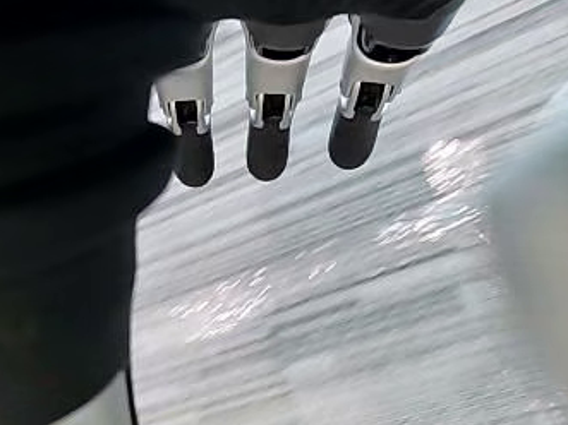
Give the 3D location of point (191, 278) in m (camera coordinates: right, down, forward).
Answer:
(-0.108, 0.077, 0.595)

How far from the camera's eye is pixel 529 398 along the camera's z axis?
0.50 metres

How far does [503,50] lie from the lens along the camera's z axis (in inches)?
21.25

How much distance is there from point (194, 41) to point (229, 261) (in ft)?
1.73

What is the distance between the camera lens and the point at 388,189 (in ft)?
1.80

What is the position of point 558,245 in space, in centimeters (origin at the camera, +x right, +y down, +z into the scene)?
(10.5, 1.3, 21.2)

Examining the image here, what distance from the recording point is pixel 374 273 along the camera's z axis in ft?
1.78

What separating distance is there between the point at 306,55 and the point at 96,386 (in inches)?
4.56

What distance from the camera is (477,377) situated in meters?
0.51

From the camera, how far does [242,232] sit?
0.59 meters

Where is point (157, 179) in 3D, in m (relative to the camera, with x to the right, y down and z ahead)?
(-0.016, -0.004, 0.065)

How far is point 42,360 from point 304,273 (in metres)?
0.51

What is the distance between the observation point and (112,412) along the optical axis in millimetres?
68

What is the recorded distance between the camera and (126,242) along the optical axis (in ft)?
0.21

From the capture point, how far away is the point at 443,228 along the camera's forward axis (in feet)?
1.74

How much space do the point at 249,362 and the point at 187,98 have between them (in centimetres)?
46.5

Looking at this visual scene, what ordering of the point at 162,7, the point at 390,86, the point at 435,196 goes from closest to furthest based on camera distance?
the point at 162,7 < the point at 390,86 < the point at 435,196

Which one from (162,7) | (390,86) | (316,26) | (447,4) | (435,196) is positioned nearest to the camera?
(162,7)

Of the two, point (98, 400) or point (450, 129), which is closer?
point (98, 400)

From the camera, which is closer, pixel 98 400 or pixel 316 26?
pixel 98 400

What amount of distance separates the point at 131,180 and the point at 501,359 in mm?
514

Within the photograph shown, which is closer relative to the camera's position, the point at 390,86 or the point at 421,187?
the point at 390,86

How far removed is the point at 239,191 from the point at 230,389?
0.22 m
